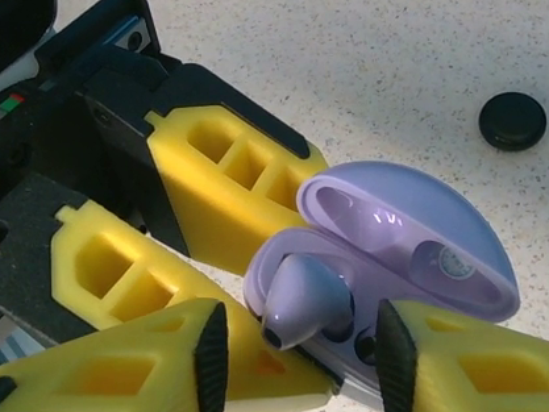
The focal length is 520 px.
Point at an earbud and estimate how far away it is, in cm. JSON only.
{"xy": [310, 298], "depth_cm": 9.7}
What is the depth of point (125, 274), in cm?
10.1
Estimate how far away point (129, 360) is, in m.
0.069
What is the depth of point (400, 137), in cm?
43.2
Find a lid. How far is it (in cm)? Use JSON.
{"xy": [391, 211], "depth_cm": 10.3}
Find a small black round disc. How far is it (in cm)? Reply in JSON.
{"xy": [511, 120], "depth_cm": 39.4}
